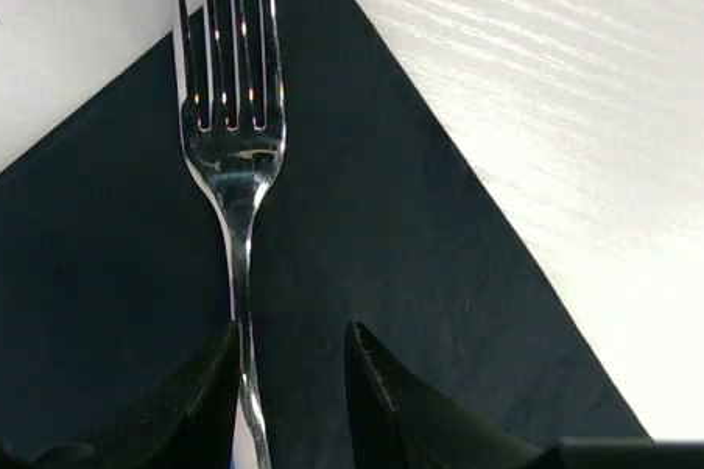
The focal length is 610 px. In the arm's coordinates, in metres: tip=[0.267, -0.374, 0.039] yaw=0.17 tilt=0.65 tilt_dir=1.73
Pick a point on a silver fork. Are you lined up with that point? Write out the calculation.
Silver fork: at (231, 122)
Where the gripper would land if lowered vertically: (290, 310)
Error right in the image ≈ -0.014 m
Error up in the image ≈ 0.052 m
Image right, in the arm's axes = (cos(yaw), sin(yaw)) = (cos(0.17), sin(0.17)) = (0.986, 0.169)
Image up, in the arm's axes = (-sin(yaw), cos(yaw)) = (-0.169, 0.986)
Move = error right · image right + error up · image up = -0.014 · (0.986, 0.169) + 0.052 · (-0.169, 0.986) = (-0.023, 0.049) m
Target = tip + move = (0.267, -0.374) + (-0.023, 0.049) = (0.244, -0.325) m
Distance to move = √((-0.023)² + 0.049²) = 0.054 m
Lined up (within 0.02 m)? 0.054 ≥ 0.02, so no
